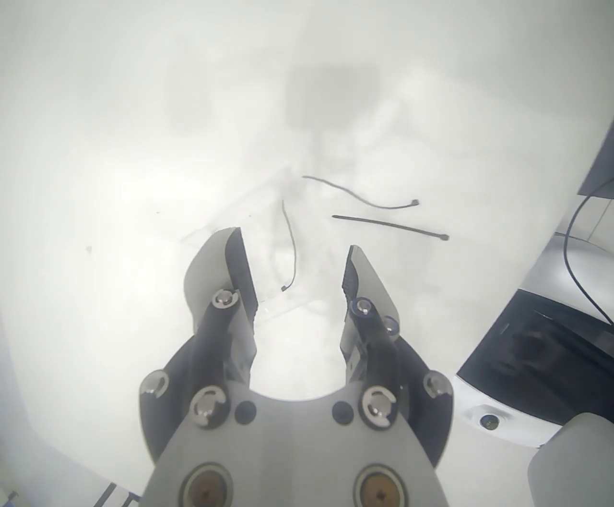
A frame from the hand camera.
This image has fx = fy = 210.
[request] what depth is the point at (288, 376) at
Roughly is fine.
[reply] Its depth is about 10 inches.
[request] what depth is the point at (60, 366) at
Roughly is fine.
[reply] Its depth is about 13 inches.
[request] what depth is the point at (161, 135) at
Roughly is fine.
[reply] Its depth is about 8 inches.
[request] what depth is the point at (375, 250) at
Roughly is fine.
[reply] Its depth is about 8 inches.
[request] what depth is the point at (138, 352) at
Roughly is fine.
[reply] Its depth is about 12 inches.
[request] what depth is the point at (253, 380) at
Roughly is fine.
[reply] Its depth is about 11 inches.
